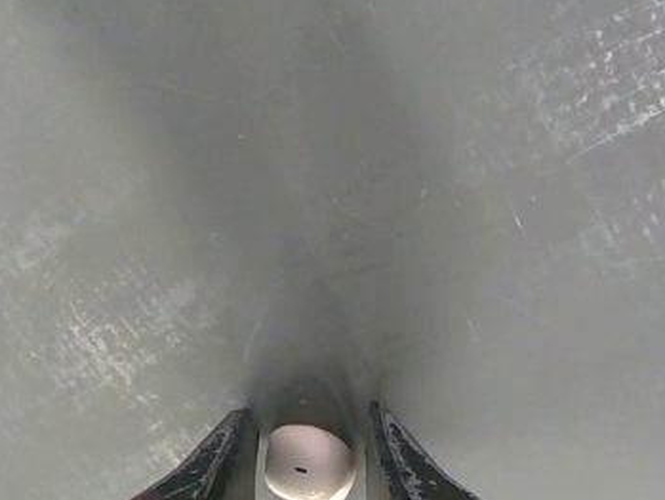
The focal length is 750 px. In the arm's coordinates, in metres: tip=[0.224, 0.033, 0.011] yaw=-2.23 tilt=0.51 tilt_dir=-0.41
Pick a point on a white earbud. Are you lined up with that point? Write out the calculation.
White earbud: pixel (311, 464)
Spot straight below the gripper: (310, 424)
Gap right in the image ≈ 0.001 m
Gap up in the image ≈ -0.007 m
Image right, in the arm's axes = (cos(yaw), sin(yaw)) = (cos(-2.23), sin(-2.23)) = (-0.612, -0.790)
Image up, in the arm's axes = (-sin(yaw), cos(yaw)) = (0.790, -0.612)
Move = gap right * image right + gap up * image up = 0.001 * (-0.612, -0.790) + (-0.007) * (0.790, -0.612) = (-0.006, 0.003) m
New position = tip + move = (0.224, 0.033) + (-0.006, 0.003) = (0.218, 0.036) m
Distance to move = sqrt((-0.006)^2 + 0.003^2) = 0.007 m
Lined up (within 0.02 m)? 0.007 < 0.02, so yes
